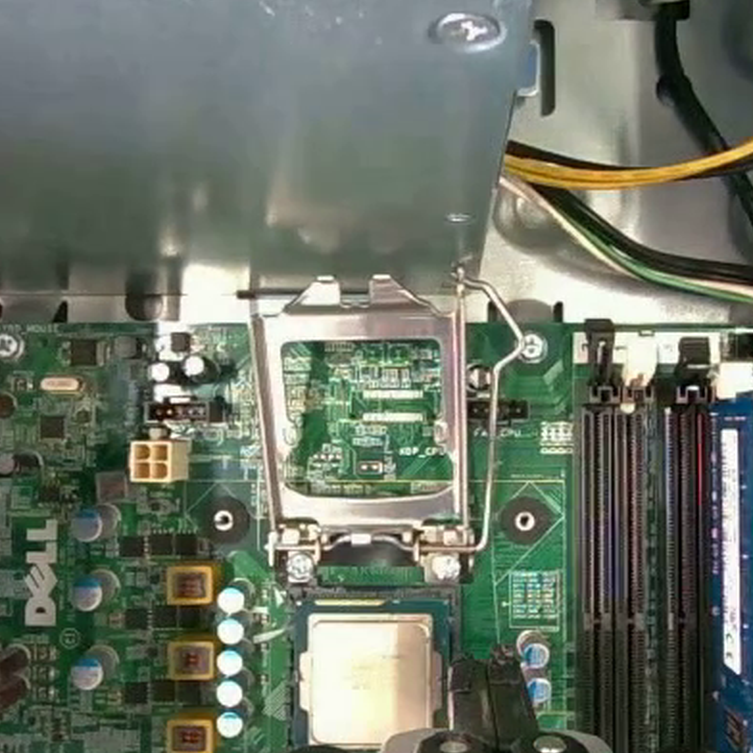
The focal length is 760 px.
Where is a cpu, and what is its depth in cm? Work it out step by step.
Pixel: (371, 677)
Edge pixels: (371, 613), (371, 746)
Size in pixels = 746 - 613 = 133 px
Actual size ~ 3.2 cm
Depth = focal length * actual size / size in pixels = 760 * 3.2 / 133 = 18.3 cm
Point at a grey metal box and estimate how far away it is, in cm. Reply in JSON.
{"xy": [177, 114], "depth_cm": 8.2}
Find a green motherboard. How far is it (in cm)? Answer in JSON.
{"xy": [62, 500], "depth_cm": 19.2}
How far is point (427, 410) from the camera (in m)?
0.192
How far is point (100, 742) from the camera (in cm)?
18.9
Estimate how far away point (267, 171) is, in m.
0.101
